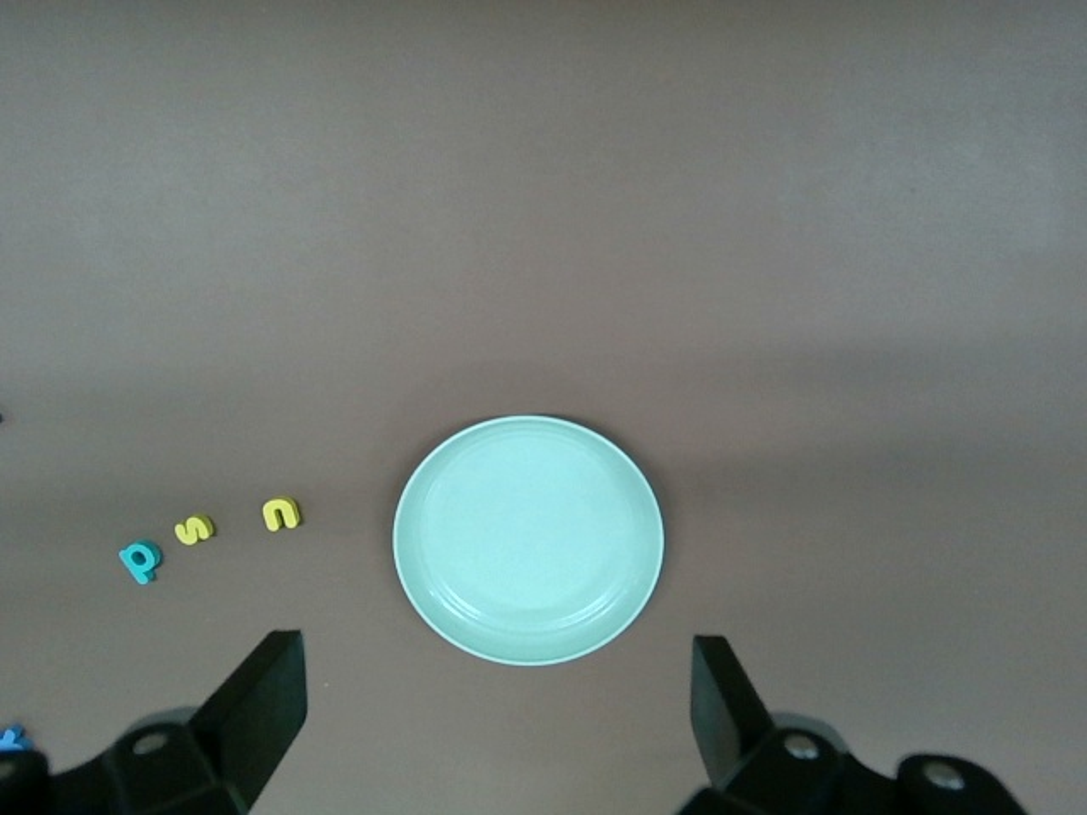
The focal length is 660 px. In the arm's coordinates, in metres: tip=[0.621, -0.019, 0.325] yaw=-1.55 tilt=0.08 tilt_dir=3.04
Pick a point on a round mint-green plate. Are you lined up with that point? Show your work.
Round mint-green plate: pixel (530, 530)
Going straight down, the gripper lands at: (533, 404)
Offset right in the image ≈ -0.003 m
Offset up in the image ≈ -0.097 m
Image right, in the arm's axes = (cos(yaw), sin(yaw)) = (cos(-1.55), sin(-1.55)) = (0.021, -1.000)
Image up, in the arm's axes = (-sin(yaw), cos(yaw)) = (1.000, 0.021)
Move = offset right * image right + offset up * image up = -0.003 * (0.021, -1.000) + (-0.097) * (1.000, 0.021) = (-0.097, 0.001) m
Target = tip + move = (0.621, -0.019) + (-0.097, 0.001) = (0.524, -0.018) m
Length of the move = sqrt((-0.097)^2 + 0.001^2) = 0.097 m
Lined up (within 0.02 m)? 0.097 >= 0.02, so no
